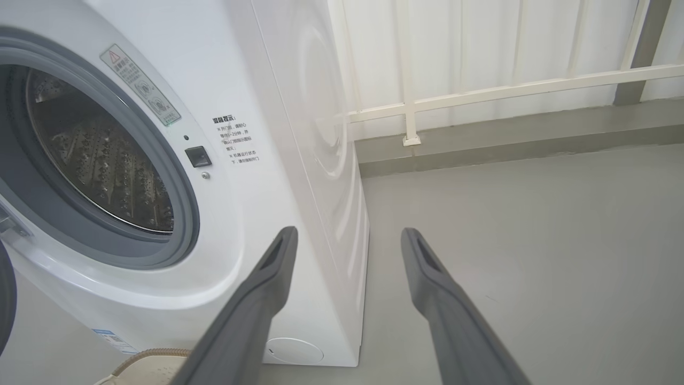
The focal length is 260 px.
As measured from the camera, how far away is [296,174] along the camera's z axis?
0.886 ft

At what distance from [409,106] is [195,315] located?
2.924 feet

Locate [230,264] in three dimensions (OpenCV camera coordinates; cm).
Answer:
(-14.6, 9.6, 35.1)

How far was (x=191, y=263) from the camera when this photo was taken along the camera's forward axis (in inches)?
14.85

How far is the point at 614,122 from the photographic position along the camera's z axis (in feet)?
2.878

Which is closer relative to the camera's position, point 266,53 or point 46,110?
point 266,53

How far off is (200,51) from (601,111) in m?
1.345

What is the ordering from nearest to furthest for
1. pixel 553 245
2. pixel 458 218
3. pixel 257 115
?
pixel 257 115
pixel 553 245
pixel 458 218

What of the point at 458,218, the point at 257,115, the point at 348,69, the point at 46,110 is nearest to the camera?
the point at 257,115

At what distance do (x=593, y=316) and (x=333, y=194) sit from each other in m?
0.513

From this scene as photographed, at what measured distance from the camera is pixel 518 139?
0.928 m

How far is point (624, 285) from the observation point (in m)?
0.477

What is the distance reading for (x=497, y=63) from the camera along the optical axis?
0.906 metres

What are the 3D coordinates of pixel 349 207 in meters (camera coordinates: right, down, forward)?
(0.019, 0.030, 0.518)

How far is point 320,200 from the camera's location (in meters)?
0.339

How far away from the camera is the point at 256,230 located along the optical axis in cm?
29.0

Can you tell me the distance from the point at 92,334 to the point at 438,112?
1.348m

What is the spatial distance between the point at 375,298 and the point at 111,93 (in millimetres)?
557

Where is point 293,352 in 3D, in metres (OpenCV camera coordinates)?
(-0.078, 0.269, 0.442)

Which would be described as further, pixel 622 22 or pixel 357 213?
pixel 622 22

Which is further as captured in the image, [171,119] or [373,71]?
[373,71]

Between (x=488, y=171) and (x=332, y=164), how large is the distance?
28.35 inches

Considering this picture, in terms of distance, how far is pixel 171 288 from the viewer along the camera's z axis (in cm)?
41.7
